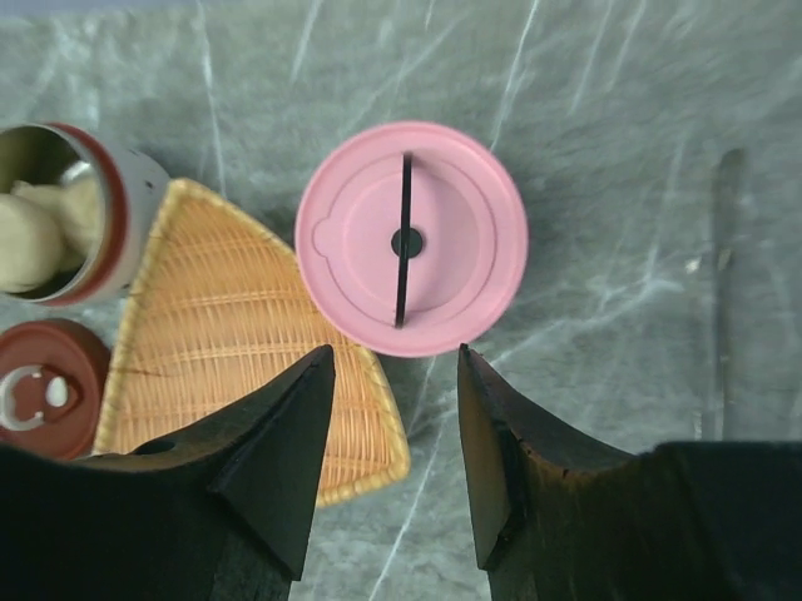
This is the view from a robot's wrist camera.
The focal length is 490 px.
<question>Is the tray seen at (238, 338) left or right of the gripper, and by how much? (Unit: inches) Tell me briefly.</question>
<answer>Roughly 4.6 inches to the left.</answer>
<question>Estimate the straight-line distance from the gripper tips to the open pot seen at (107, 213). (Unit: inches) Tell me briefly.</question>
<answer>The gap is 9.2 inches.</answer>
<question>The beige lumps seen at (25, 232) vs. the pink lid seen at (410, 238) — which is nearer the gripper? Tell me briefly.</question>
<answer>The pink lid sits closer.</answer>
<question>How far must the jaws travel forward to reach the level of the tray seen at (238, 338)? (Unit: inches) Tell me briefly.</question>
<answer>4.7 inches from the fingertips.</answer>
